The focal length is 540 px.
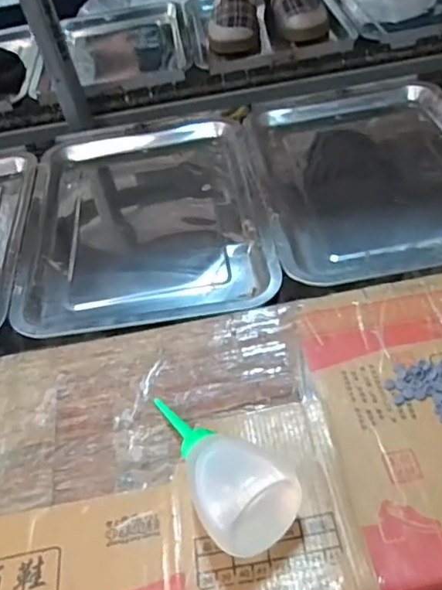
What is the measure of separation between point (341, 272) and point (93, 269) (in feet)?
0.877

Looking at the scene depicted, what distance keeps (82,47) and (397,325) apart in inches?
39.40

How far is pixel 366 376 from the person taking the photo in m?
0.438

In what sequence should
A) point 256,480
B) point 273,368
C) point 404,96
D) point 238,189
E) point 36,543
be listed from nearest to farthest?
point 256,480 < point 36,543 < point 273,368 < point 238,189 < point 404,96

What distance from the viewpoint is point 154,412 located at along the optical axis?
1.470 feet

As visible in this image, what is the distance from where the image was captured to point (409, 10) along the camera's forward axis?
1.349 metres

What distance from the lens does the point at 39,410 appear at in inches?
18.46

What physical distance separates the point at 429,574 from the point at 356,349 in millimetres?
186

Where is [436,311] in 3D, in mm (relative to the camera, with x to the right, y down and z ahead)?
(193, 14, 476)

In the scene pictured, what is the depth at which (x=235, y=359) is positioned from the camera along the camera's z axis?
1.558 feet

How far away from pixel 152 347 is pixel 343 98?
1.569 ft

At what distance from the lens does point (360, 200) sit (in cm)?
63.6

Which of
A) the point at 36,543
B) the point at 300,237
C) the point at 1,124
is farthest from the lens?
the point at 1,124

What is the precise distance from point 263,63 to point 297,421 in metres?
0.681

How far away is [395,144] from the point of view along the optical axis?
0.712 meters

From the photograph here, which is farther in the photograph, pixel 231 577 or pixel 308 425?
pixel 308 425

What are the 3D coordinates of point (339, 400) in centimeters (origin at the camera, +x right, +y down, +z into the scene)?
(9.5, 8.5, 42.8)

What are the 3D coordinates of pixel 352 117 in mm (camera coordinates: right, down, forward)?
(184, -245, 768)

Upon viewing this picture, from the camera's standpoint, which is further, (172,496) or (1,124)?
(1,124)

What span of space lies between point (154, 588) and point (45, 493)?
0.390ft

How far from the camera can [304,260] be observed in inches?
21.71

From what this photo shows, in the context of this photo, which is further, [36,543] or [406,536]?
[36,543]

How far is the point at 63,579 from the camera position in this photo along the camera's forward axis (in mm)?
360
